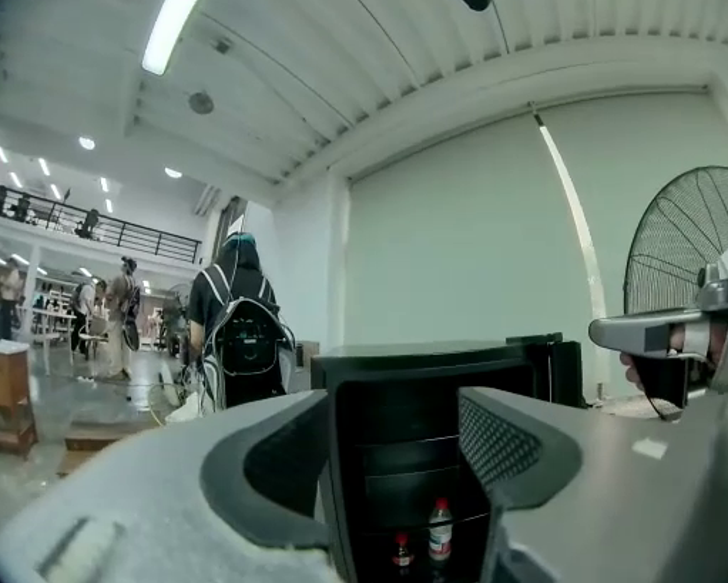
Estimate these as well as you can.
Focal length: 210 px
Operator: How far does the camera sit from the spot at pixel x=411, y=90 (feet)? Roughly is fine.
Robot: 4
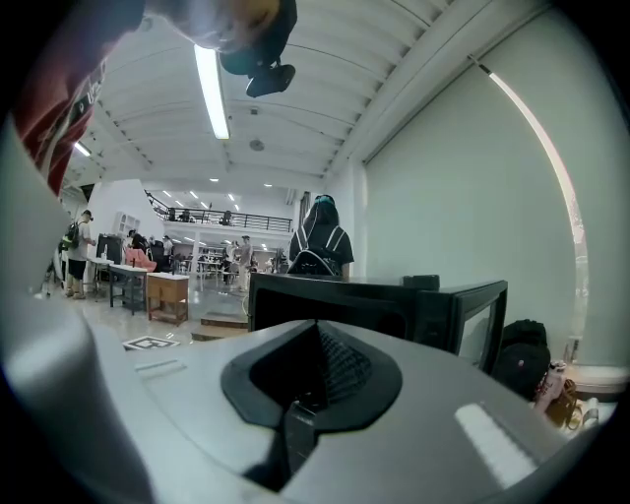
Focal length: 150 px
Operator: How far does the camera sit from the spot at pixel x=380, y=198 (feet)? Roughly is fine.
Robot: 5
